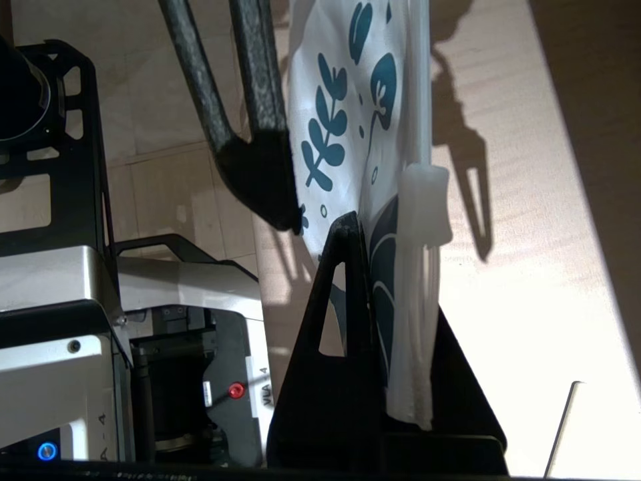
distance camera to the spot at column 568, row 203:
26.5 cm
the spot at column 143, row 139 depth value:
117.0 cm
measured depth of the spot at column 600, row 382:
24.0 cm
range to the spot at column 473, row 99:
28.7 cm
the spot at column 125, row 103 z-depth:
120.5 cm
spatial distance the spot at column 250, row 409 to the spot at column 143, row 139:
79.5 cm
camera-to-spot at column 250, row 409 distance:
74.5 cm
the spot at column 175, row 294 camera range:
79.0 cm
